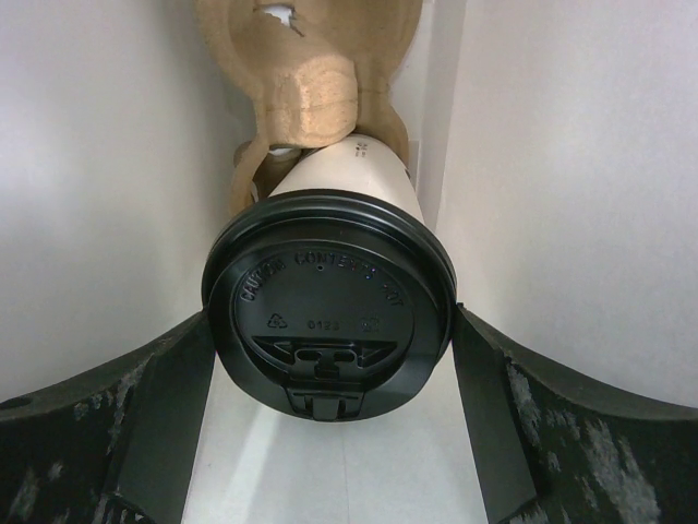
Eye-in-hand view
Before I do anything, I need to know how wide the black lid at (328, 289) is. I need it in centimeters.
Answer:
Something like 8.0 cm.
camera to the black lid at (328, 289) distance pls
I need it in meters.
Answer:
Depth: 0.132 m.
